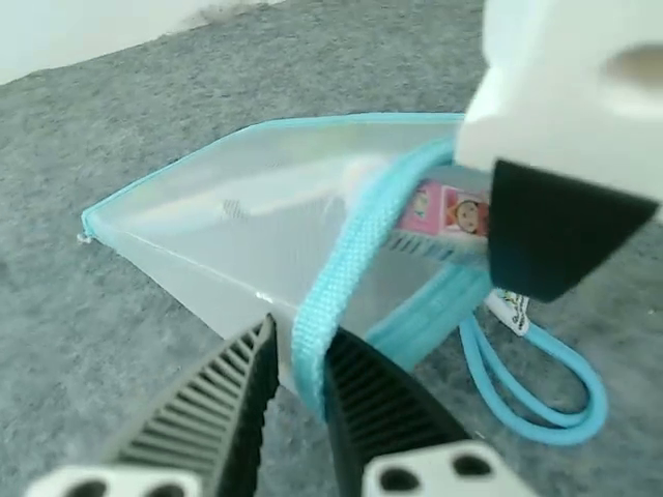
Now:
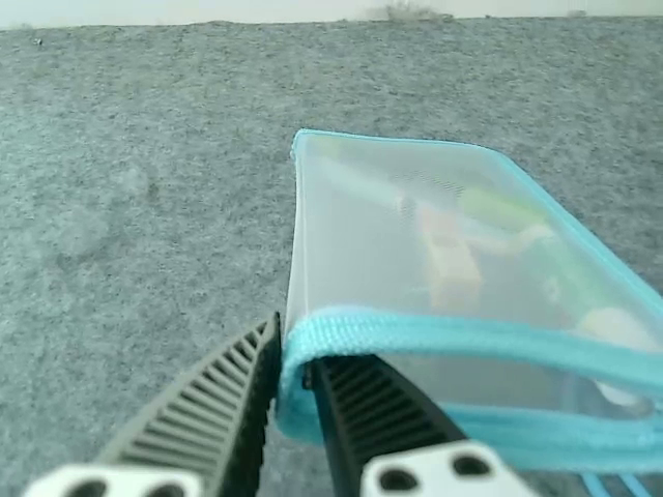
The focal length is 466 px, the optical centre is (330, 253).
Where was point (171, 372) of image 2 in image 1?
[59, 448]
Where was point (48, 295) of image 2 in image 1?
out of view
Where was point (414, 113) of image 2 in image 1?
[250, 109]
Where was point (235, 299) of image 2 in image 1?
[109, 351]
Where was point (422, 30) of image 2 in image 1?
[241, 25]
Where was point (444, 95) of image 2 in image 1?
[276, 84]
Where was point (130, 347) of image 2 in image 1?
[11, 436]
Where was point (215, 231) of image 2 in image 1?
[75, 289]
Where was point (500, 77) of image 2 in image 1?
[324, 50]
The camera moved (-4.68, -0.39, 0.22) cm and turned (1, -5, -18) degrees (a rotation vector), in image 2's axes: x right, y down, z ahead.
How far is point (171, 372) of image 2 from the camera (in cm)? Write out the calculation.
Match in image 1: (59, 448)
Lens distortion: small
Corrected for the turn = (59, 448) rotated by (-1, 5, 18) degrees = (64, 364)
Shift in x = 64 - 171 = -107 px
Pixels from centre = 64 - 330 = -266 px
Depth = (focal length * move right - pixels from centre * move ahead) / shift = (466 * (-4.68) - (-266) * 0.22) / (-107) = (-2180.88 - (-58.52)) / (-107) = -2122.36 / (-107) = 19.8 cm
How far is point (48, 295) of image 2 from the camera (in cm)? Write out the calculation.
Match in image 1: out of view, so can't triangulate
Depth by eye ~ 22.1 cm
